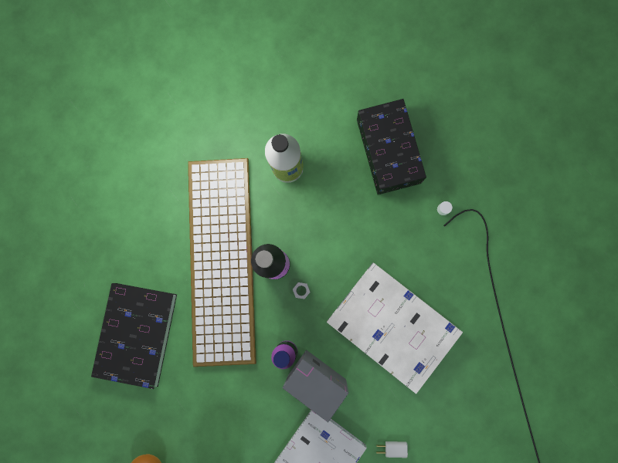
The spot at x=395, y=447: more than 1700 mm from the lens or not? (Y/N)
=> N.
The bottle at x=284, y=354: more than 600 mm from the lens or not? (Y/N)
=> Y.
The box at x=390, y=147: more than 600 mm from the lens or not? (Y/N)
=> Y.
